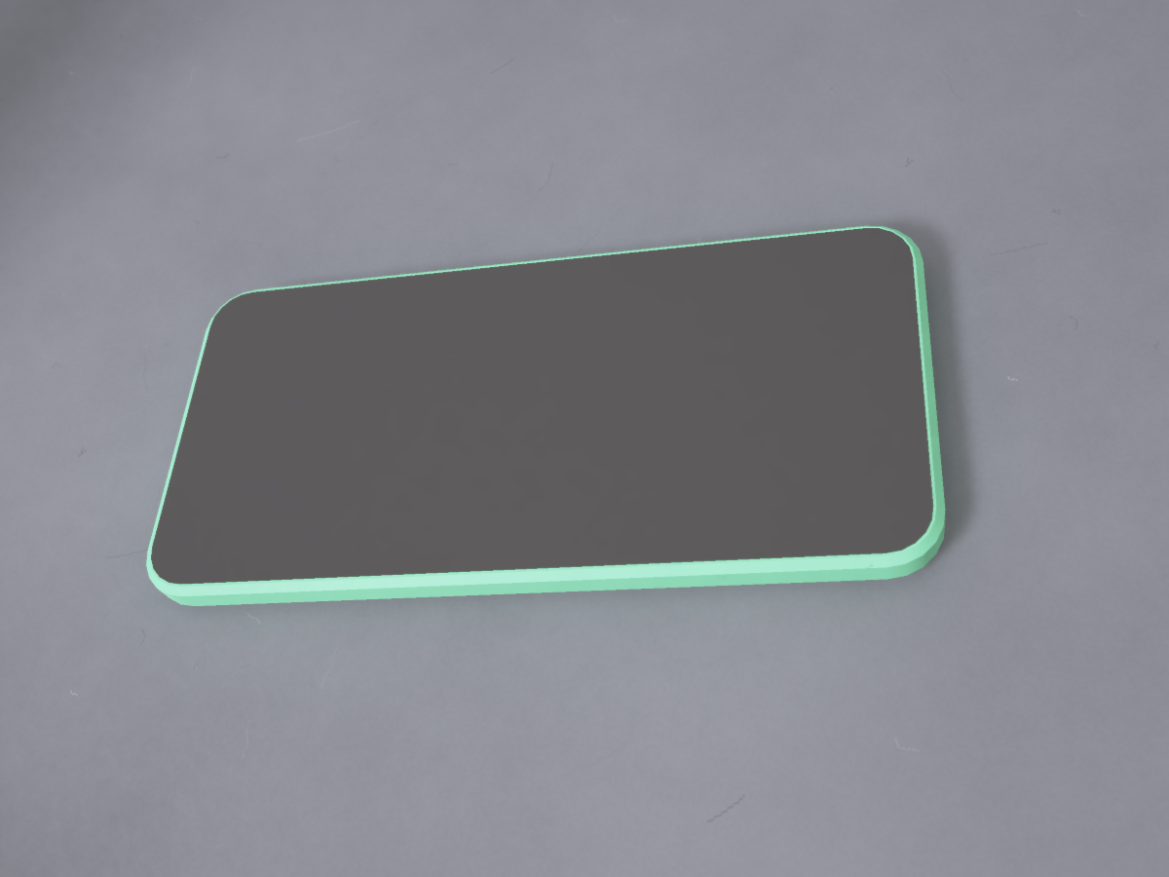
(1) What distance is the phone at 563,428 from the camera at? In meters, please. Return JSON.
Solution: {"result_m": 0.252}
(2) Need the camera-distance difference: the surface at 724,252 minus the surface at 1046,668. In meters, please. Return JSON.
Solution: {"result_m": 0.052}
(3) The surface at 275,551 to the phone at 563,428, how far? In meters, please. Return JSON.
Solution: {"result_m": 0.063}
(4) Find the distance between the surface at 497,663 and the camera. In meters, please. Return JSON.
Solution: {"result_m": 0.239}
